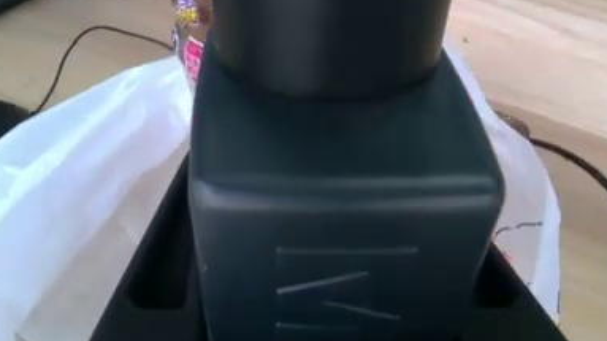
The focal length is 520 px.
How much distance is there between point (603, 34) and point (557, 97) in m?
0.055

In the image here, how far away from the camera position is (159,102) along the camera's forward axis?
267 millimetres

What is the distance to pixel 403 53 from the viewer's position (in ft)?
0.211

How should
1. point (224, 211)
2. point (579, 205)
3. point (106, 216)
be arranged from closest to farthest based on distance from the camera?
point (224, 211) → point (106, 216) → point (579, 205)

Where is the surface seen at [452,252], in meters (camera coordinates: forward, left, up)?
(0.061, -0.017, -0.010)

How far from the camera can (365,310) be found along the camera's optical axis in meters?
0.067

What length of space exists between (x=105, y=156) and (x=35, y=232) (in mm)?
49

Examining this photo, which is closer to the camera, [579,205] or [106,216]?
[106,216]

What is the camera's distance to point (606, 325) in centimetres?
26.4

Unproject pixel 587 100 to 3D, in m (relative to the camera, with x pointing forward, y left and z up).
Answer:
(0.406, -0.214, 0.053)

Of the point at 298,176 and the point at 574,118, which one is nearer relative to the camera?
the point at 298,176

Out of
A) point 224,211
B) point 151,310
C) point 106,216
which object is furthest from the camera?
point 106,216

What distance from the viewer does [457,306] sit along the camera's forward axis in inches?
2.70

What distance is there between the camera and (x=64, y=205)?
227 millimetres

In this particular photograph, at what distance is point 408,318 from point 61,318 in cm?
19.6

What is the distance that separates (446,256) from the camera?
61mm

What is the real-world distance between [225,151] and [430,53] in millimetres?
29

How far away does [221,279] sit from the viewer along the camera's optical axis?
0.063 metres

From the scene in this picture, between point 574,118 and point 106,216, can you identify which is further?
point 574,118

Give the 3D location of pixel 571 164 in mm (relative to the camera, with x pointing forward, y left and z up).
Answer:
(377, -188, 4)

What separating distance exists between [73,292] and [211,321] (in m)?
0.188

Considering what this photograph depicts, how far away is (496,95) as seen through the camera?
1.432 ft
